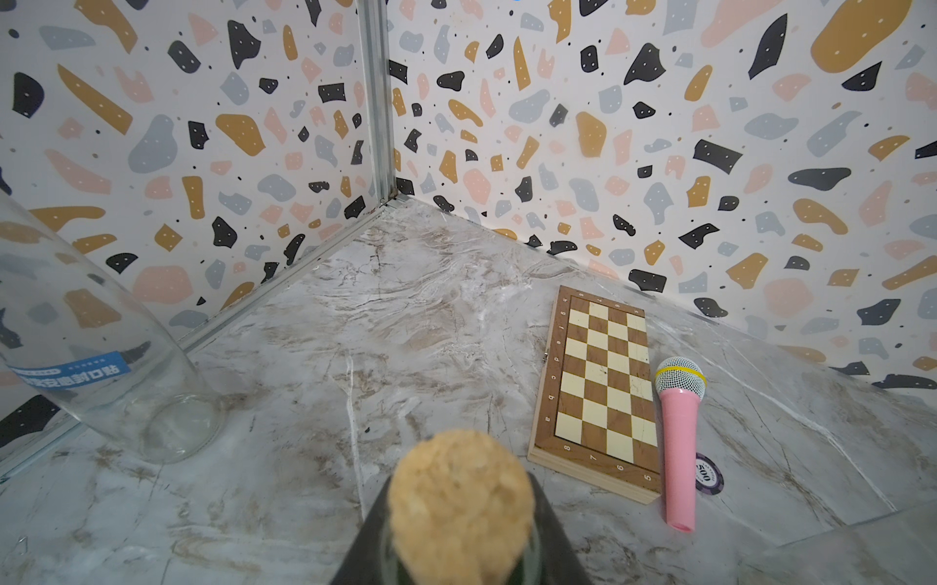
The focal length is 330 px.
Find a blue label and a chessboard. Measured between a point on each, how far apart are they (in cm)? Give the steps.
Blue label: pixel (83, 372), depth ≈ 20.9 cm
Chessboard: pixel (593, 433), depth ≈ 33.0 cm
Gap across the image ≈ 38.4 cm
Depth gap = 33.0 − 20.9 = 12.1 cm
Straight-line distance = √(gap across the image² + depth gap²) = √(38.4² + 12.1²) = 40.3 cm
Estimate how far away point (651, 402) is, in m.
0.36
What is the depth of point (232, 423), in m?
0.34
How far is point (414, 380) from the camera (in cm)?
38.5
